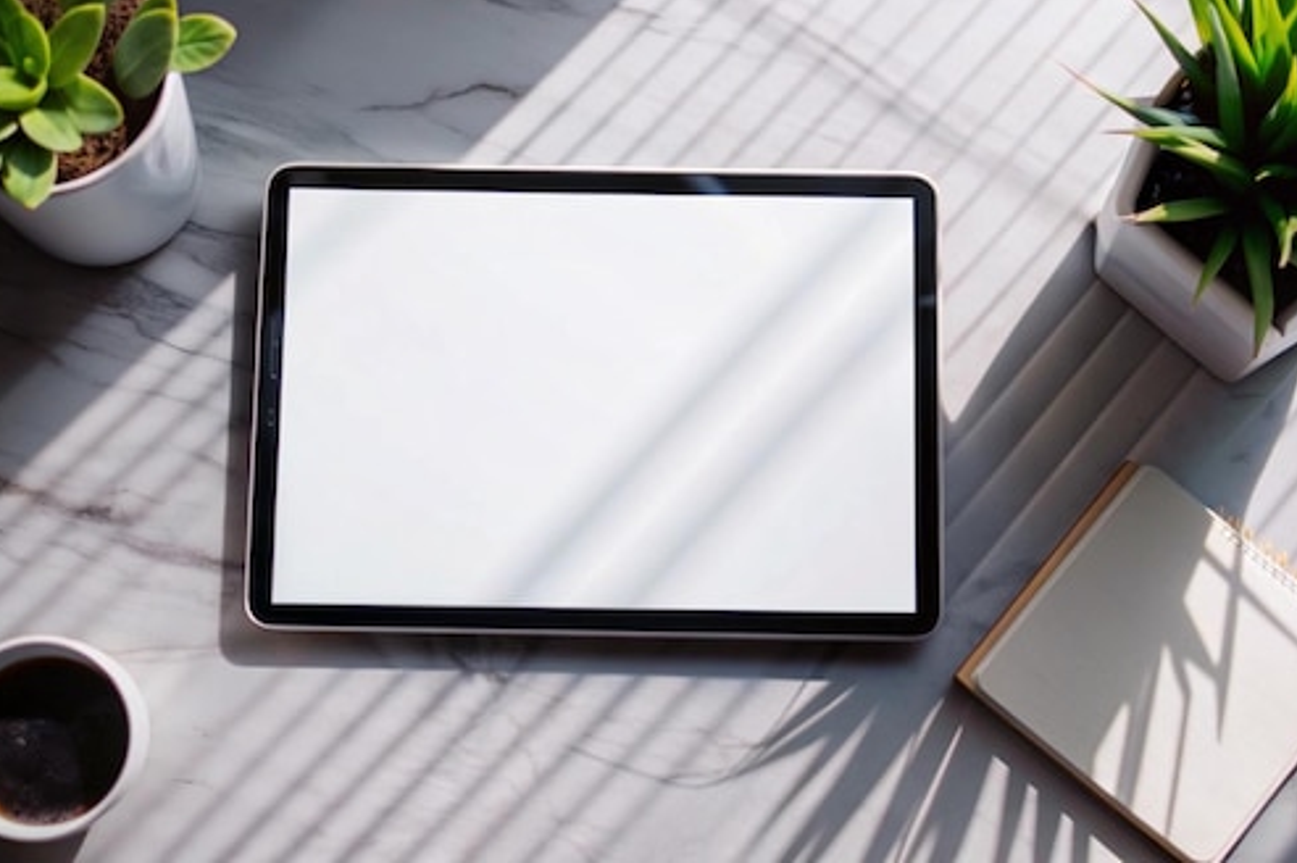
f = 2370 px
Okay, and how long is the tablet frame at pixel (x=587, y=616)? -> 9.7 inches
how far away is the notebook spiral binding at pixel (x=1295, y=574) from the camera in this shot -> 33.9 inches
depth of the tablet frame at pixel (x=587, y=616) -> 33.3 inches
